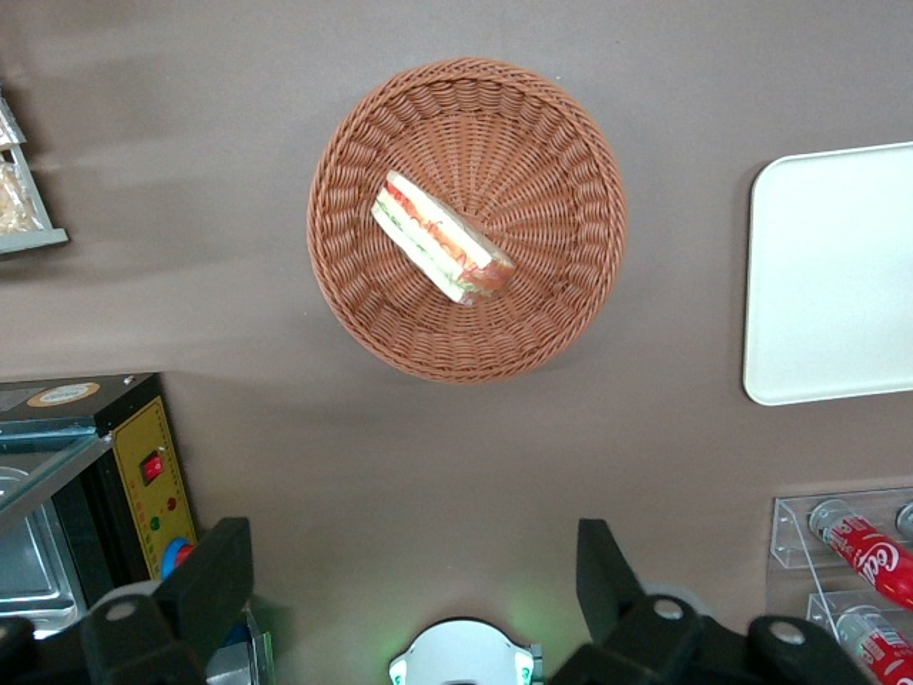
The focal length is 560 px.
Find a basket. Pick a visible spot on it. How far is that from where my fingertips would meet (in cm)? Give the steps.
Where the fingertips would meet: pixel (419, 527), depth ≈ 16.3 cm
Basket: pixel (490, 136), depth ≈ 52.2 cm
Ahead = object depth - fingertip depth = 52.2 - 16.3 = 35.9 cm
Right of the fingertips ≈ 4.0 cm
Down from the fingertips ≈ -25.4 cm
Straight-line distance = √(ahead² + right² + down²) = √(35.9² + 4.0² + (-25.4)²) = 44.2 cm
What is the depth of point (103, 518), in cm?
51.0
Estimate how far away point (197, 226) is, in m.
0.558
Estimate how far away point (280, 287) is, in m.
0.578
